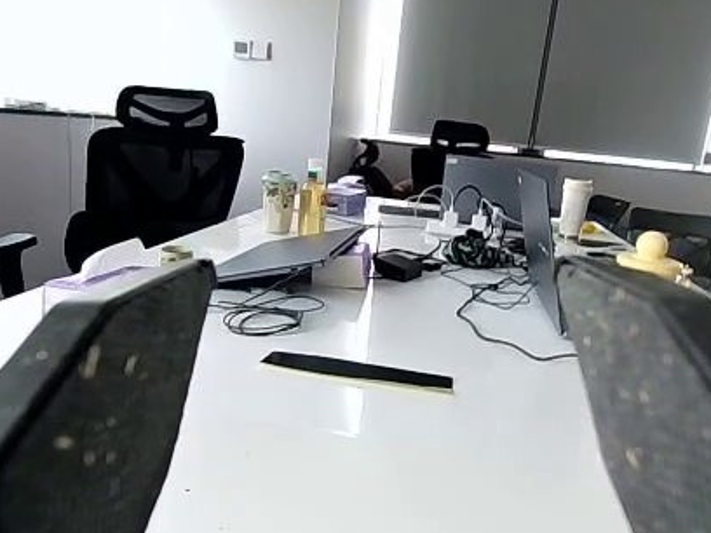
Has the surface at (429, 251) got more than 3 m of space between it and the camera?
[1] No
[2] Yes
1
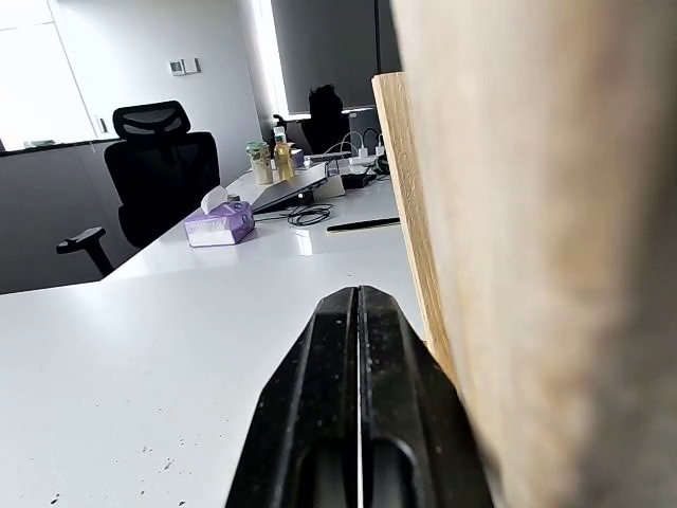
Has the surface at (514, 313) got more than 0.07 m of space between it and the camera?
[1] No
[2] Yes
1
